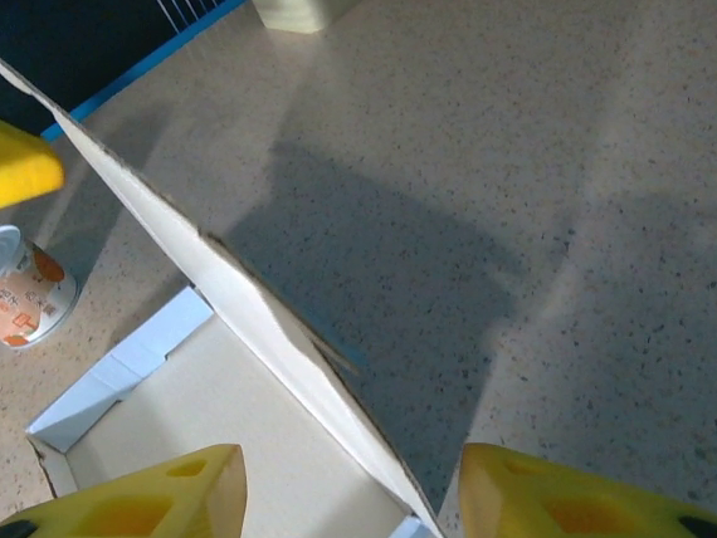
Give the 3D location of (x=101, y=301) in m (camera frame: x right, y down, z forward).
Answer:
(-0.204, 0.025, 0.382)

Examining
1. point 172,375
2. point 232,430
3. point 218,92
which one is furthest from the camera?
point 218,92

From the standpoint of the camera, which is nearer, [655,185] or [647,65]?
[655,185]

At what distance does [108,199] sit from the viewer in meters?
0.478

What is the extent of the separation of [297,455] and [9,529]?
200 mm

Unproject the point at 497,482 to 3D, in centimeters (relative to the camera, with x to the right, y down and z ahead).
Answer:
(2.1, 3.2, 7.2)

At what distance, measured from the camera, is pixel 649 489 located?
196mm

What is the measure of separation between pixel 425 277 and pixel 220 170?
24.0 cm

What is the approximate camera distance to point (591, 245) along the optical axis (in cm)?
27.6

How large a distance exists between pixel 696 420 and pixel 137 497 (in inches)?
8.80

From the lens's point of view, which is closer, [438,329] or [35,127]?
[438,329]

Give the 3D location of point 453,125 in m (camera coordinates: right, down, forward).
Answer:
(0.072, -0.109, 0.380)

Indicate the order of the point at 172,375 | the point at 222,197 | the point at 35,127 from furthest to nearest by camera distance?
the point at 35,127 > the point at 222,197 > the point at 172,375

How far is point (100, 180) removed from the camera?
509mm

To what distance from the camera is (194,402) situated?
29.0cm

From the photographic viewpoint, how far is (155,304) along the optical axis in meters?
0.358

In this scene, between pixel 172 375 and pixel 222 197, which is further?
pixel 222 197

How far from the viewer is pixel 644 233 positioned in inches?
10.65

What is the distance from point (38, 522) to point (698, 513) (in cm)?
8.6

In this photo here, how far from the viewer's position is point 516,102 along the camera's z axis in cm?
37.4

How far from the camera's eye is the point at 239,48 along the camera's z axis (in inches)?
23.85

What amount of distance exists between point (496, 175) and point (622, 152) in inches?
2.98

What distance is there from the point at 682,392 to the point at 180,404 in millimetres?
263
